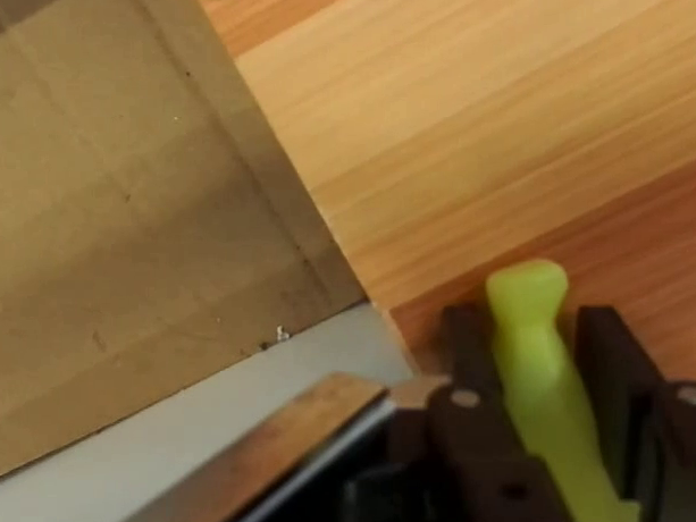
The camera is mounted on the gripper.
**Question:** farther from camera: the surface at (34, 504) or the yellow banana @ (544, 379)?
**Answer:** The surface at (34, 504) lies farther out.

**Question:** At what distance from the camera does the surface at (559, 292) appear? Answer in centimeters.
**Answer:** Estimated at 16.0 centimeters.

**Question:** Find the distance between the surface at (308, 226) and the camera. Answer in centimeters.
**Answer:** I'd say 26.9 centimeters.

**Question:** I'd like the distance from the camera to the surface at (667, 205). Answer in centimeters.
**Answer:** I'd say 15.7 centimeters.

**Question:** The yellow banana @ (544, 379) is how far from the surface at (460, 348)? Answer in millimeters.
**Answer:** Roughly 18 millimeters in a straight line.

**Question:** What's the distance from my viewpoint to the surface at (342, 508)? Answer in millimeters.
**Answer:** Depth: 112 millimeters.

